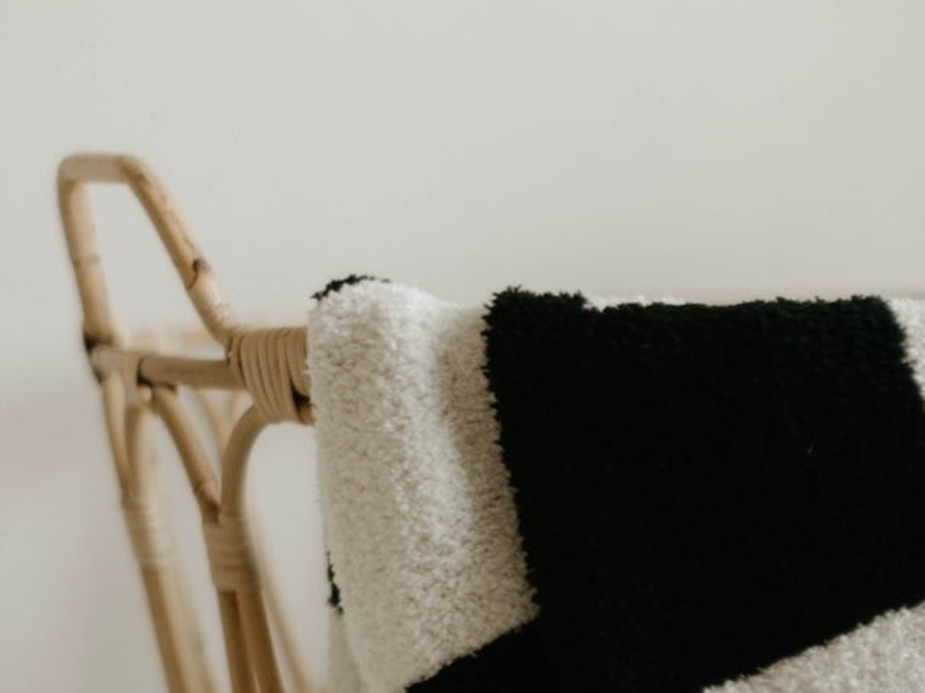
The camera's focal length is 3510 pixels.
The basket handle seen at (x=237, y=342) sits 1.08 metres from the camera.
